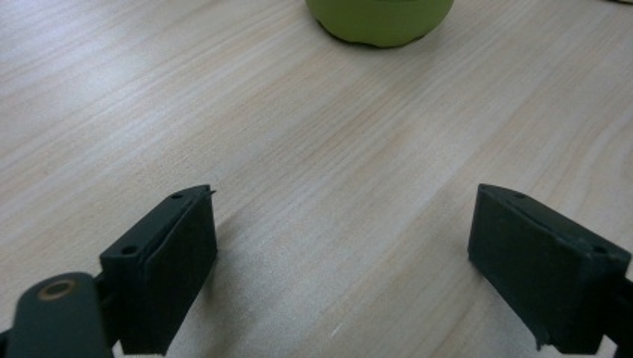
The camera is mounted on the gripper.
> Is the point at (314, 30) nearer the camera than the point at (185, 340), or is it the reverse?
The point at (185, 340)
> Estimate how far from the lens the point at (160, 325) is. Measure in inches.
2.5 inches
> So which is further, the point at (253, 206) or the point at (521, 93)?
The point at (521, 93)
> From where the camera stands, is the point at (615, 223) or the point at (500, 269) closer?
The point at (500, 269)
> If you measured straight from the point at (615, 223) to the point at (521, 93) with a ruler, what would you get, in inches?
2.4 inches
